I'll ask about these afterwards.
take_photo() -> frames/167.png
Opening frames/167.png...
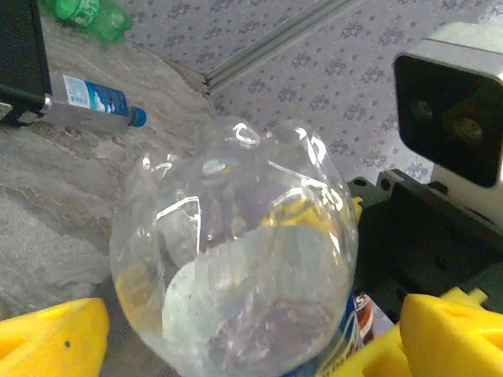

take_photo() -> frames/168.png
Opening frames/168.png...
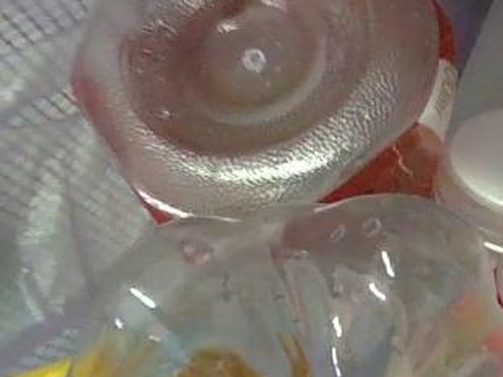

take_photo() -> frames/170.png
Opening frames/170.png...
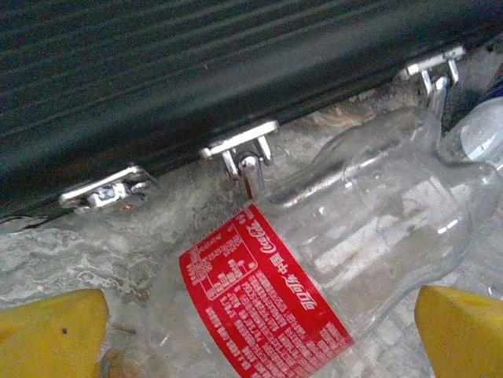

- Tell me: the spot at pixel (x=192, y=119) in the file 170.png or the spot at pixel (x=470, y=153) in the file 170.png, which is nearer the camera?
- The spot at pixel (x=192, y=119) in the file 170.png
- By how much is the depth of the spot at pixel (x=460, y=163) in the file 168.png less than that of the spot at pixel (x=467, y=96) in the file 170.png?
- 1.8 inches
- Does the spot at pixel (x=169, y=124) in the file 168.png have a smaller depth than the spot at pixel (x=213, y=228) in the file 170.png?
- Yes
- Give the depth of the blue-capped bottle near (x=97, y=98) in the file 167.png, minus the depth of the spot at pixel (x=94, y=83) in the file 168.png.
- 12.2 inches
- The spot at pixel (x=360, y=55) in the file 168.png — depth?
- 4.5 inches
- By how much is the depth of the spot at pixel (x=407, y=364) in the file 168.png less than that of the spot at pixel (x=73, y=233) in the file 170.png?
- 2.7 inches
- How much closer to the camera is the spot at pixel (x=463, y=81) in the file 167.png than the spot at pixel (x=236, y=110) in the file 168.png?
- 0.9 inches
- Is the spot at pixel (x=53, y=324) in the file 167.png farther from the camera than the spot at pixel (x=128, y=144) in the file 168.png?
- No
